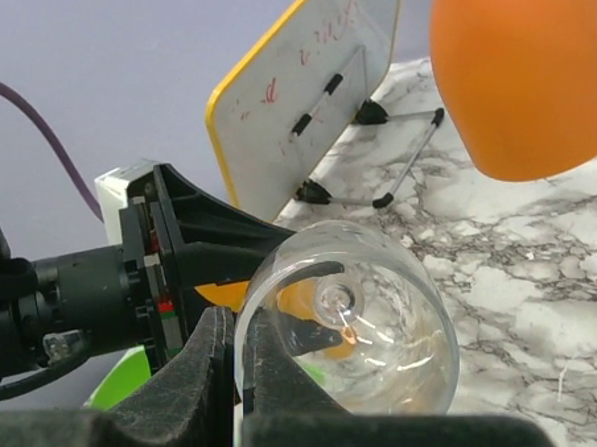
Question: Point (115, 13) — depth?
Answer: 708 mm

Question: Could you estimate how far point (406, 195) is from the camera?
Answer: 600 mm

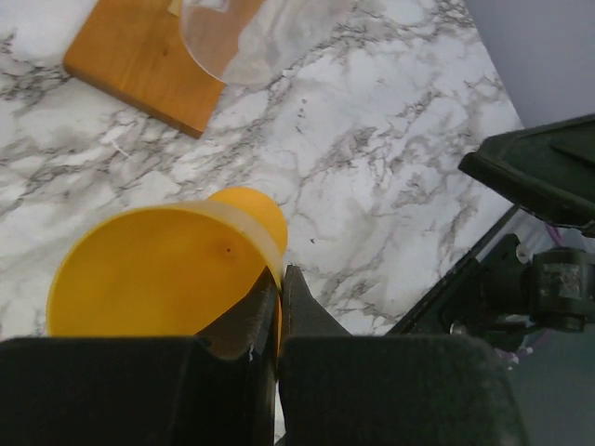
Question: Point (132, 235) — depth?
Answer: 142 mm

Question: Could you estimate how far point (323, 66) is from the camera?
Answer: 425 mm

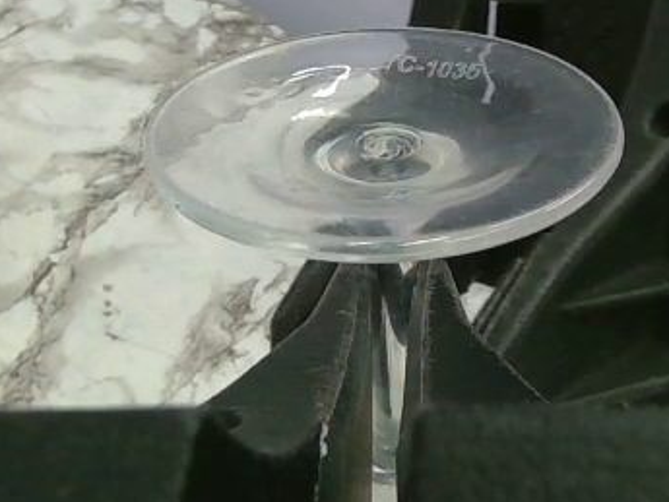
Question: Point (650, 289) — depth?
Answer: 162 mm

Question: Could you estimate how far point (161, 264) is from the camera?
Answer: 528 mm

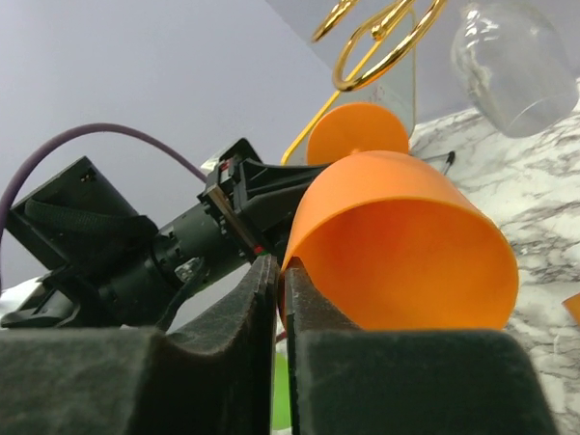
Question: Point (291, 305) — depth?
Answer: 94 mm

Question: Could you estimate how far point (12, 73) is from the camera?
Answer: 635 mm

